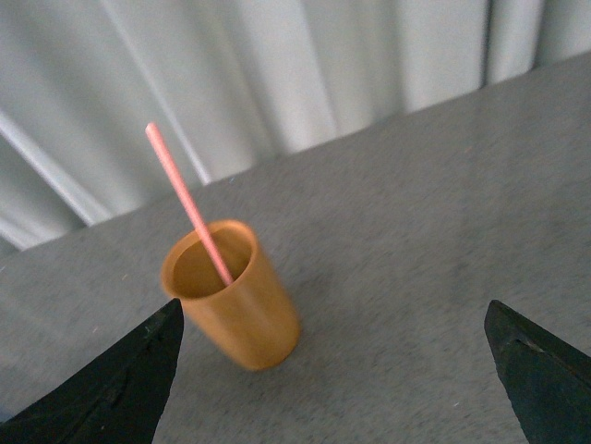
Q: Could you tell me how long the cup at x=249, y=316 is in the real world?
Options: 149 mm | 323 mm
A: 149 mm
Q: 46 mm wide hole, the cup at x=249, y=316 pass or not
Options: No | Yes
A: No
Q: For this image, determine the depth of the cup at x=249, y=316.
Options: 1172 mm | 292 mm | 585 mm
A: 292 mm
